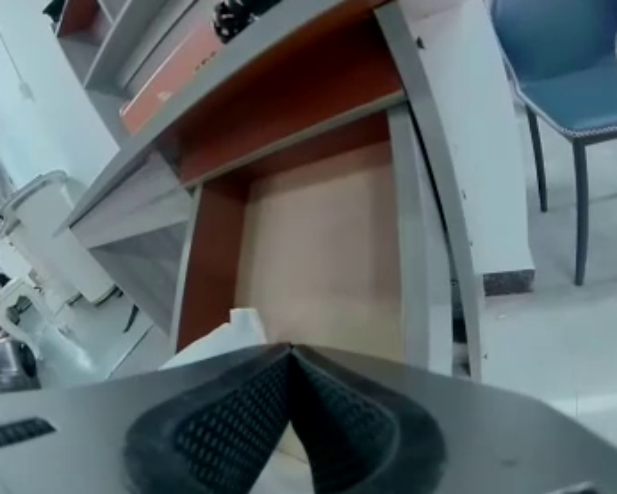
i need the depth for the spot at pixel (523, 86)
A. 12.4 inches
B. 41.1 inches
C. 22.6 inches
C
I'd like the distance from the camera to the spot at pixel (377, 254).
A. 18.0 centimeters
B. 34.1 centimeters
A
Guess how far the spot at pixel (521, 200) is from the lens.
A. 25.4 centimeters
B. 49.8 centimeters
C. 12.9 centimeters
B
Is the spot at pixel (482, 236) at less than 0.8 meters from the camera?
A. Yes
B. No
A
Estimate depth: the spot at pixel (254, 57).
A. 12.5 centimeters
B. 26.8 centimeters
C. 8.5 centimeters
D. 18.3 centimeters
C
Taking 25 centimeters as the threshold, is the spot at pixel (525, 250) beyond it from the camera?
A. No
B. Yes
B
